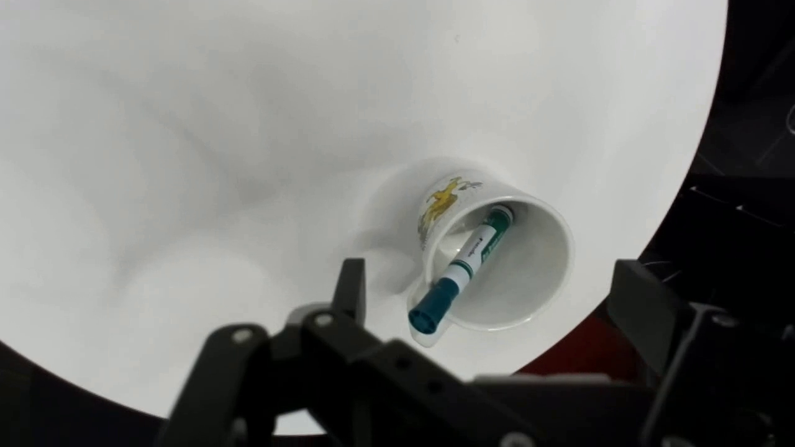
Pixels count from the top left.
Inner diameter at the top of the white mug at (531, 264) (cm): 8.8
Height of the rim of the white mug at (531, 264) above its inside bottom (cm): 8.0
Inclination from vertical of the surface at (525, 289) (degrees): 12
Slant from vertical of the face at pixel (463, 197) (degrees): 5
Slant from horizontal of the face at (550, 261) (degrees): 76
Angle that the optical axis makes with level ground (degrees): 67
